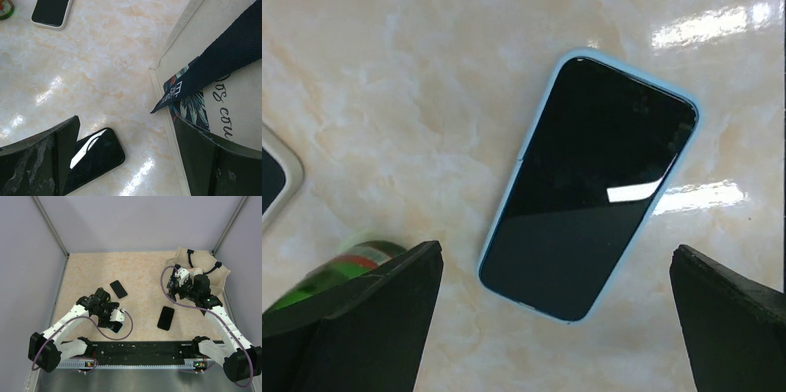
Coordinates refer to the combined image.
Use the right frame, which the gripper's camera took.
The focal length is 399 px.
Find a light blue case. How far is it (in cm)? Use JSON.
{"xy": [587, 184], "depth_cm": 20.6}
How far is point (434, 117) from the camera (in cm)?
21.7
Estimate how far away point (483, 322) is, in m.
0.269
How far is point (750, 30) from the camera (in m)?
0.178
